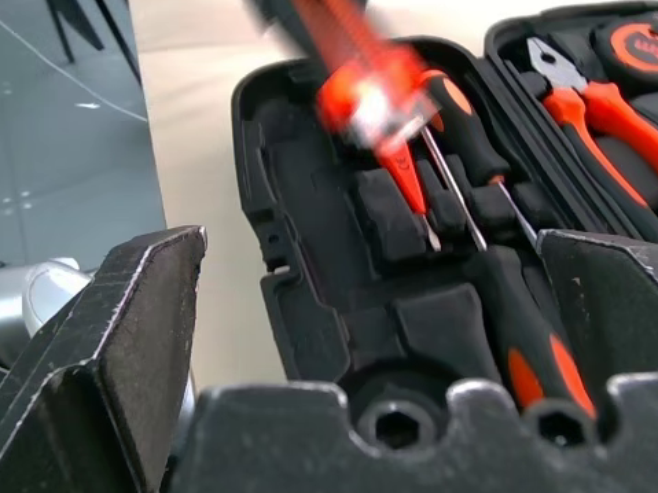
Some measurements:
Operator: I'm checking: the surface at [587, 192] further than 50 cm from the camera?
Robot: No.
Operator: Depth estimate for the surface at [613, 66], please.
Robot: 29.9 cm.
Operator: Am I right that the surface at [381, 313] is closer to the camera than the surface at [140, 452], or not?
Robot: No.
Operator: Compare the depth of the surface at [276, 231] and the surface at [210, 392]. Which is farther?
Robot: The surface at [276, 231].
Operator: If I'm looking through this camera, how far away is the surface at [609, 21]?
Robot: 32.7 cm.
